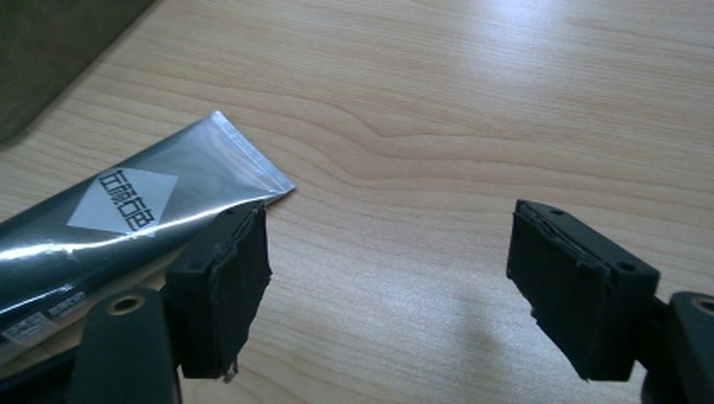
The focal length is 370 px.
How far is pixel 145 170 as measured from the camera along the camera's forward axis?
0.15m

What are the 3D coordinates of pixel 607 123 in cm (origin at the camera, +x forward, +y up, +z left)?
(16.2, 3.5, -11.2)

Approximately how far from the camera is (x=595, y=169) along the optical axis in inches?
5.96

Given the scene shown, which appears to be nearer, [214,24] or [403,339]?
[403,339]

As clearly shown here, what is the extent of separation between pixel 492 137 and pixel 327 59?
0.318ft

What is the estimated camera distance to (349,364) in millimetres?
122

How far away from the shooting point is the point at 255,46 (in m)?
0.21

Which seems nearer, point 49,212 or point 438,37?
point 49,212

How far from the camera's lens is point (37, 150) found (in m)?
0.18

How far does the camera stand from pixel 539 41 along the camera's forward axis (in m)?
0.19

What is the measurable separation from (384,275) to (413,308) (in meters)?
0.02

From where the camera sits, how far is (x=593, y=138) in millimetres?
159

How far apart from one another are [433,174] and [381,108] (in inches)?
1.76

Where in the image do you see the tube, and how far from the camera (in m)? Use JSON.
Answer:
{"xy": [127, 221], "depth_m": 0.132}

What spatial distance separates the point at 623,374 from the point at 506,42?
0.17 m

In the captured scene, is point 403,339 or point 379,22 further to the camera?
point 379,22

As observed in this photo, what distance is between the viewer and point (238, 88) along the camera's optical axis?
0.635ft

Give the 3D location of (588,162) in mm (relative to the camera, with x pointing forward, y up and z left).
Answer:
(153, 16, -98)
